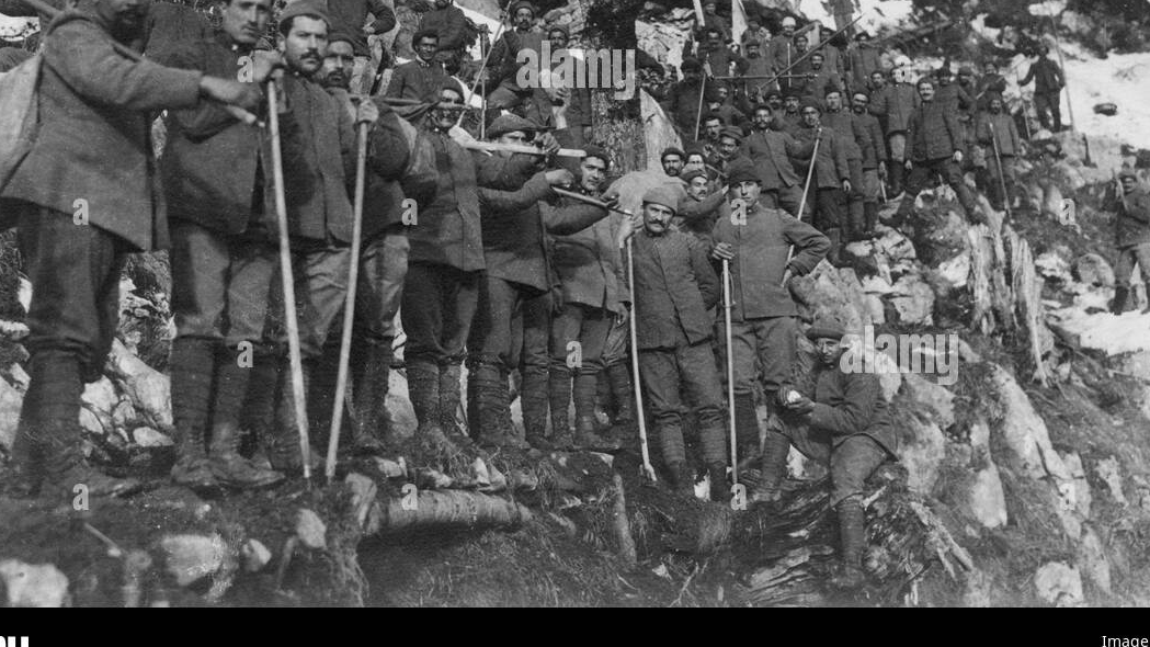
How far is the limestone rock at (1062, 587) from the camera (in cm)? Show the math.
Edge pixels: (1033, 584), (1083, 584)
Physical size ~ 28.8 cm
Apparent size = 1083 - 1033 = 50 px
Focal length ~ 1590 px
Distance = focal length * physical size / apparent size = 1590 * 28.8 / 50 = 915.8 cm
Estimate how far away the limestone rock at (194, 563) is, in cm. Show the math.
Edge pixels: (161, 556), (231, 556)
Physical size ~ 27.0 cm
Apparent size = 231 - 161 = 70 px
Distance = focal length * physical size / apparent size = 1590 * 27.0 / 70 = 613.3 cm
